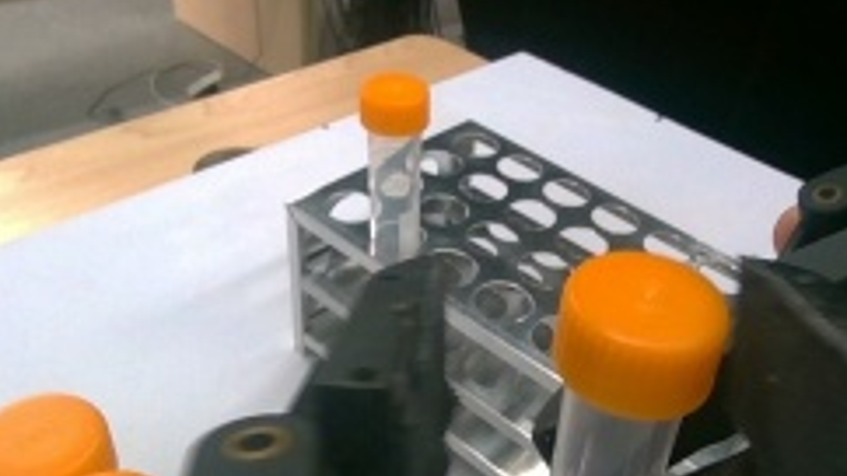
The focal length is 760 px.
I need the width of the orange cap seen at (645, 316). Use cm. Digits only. 2.0
